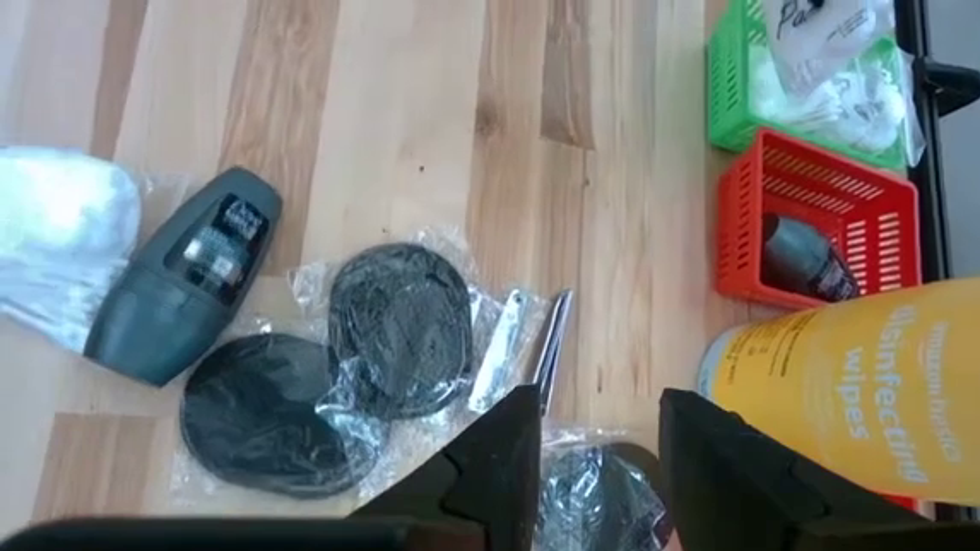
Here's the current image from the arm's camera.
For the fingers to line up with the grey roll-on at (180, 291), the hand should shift 7 inches to the left.
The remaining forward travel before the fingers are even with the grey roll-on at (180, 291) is 5 inches.
